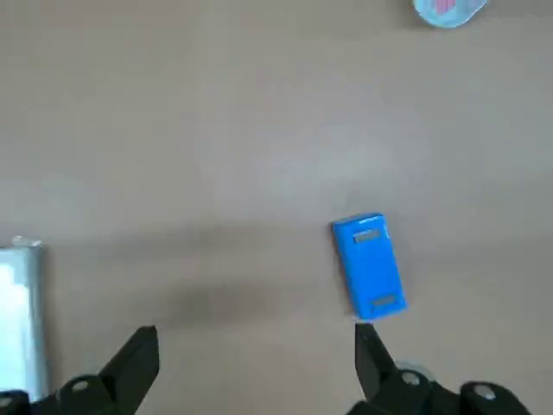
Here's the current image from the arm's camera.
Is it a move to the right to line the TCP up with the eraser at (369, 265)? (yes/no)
Yes
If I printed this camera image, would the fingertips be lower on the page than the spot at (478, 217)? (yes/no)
Yes
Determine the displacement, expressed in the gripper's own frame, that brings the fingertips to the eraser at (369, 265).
10.7 cm to the right, 3.1 cm down, 20.5 cm forward
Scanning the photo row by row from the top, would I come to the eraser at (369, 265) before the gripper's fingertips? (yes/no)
Yes
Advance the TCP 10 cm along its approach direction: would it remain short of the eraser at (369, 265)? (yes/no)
Yes
